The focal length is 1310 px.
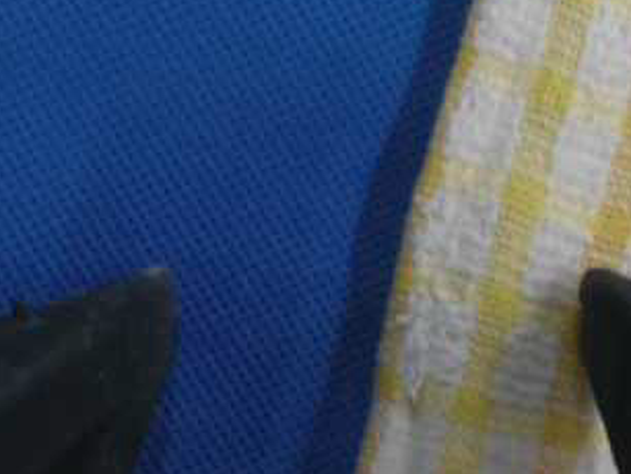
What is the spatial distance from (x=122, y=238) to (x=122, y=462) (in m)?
0.029

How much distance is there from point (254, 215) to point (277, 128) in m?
0.011

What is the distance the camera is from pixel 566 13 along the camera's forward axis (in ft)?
0.513

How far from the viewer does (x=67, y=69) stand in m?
0.165

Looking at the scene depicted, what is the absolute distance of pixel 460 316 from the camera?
0.156m

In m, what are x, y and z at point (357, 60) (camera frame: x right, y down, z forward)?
(0.005, -0.022, 0.166)

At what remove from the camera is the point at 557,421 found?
0.516 feet

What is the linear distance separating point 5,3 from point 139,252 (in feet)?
0.115

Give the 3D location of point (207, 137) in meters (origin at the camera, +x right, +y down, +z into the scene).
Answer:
(-0.014, -0.013, 0.165)

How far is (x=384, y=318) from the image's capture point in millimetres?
163

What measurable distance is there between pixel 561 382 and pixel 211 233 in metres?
0.047

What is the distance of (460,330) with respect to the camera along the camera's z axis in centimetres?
15.6

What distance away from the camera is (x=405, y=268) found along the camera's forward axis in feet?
0.515

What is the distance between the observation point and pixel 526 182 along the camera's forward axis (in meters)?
0.155

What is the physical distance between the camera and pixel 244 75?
16.5 centimetres

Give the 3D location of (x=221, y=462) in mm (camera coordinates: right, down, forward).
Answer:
(-12, 28, 163)

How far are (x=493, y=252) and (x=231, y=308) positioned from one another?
3.4 centimetres
